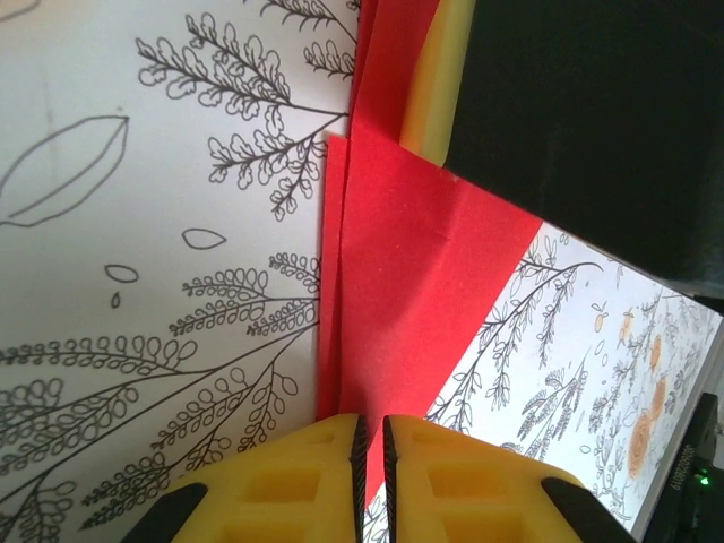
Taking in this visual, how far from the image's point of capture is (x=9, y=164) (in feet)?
0.176

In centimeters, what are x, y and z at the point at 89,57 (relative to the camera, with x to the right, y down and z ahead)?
(-3.7, -2.9, 5.8)

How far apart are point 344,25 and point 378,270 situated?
5.0 centimetres

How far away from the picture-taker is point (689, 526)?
1.036 feet

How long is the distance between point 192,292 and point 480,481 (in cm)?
5.5

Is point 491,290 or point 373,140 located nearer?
point 373,140

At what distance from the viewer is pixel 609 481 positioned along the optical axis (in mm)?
231

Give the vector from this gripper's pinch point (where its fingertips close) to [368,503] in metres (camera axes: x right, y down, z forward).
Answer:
(-0.001, 0.020, 0.008)

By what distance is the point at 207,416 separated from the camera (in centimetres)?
7.5

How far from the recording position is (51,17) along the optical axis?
0.055m

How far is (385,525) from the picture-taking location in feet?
0.357

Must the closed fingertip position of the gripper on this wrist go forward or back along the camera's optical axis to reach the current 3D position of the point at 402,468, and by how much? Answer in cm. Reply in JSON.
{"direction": "back", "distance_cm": 2.7}

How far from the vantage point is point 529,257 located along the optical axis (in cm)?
14.7

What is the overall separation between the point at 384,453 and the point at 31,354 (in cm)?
7.0

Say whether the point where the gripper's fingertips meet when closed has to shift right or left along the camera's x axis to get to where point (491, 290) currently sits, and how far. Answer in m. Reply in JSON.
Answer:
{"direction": "right", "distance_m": 0.034}

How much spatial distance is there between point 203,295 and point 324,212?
28mm

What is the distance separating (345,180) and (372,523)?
0.081 meters

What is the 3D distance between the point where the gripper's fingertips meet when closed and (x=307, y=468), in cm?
2.7

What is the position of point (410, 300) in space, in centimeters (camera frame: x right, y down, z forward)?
(1.0, 0.6, 10.1)

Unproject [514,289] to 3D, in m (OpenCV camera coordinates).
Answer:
(0.048, 0.005, 0.141)

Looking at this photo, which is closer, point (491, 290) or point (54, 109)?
point (54, 109)

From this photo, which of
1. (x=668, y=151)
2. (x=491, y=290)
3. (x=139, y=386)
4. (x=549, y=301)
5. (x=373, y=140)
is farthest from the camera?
(x=549, y=301)

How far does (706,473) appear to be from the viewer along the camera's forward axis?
0.329m

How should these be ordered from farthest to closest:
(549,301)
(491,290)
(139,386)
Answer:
(549,301)
(491,290)
(139,386)

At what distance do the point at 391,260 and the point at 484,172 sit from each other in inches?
1.56

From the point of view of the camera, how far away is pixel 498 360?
0.139 meters

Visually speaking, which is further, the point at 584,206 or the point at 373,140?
the point at 373,140
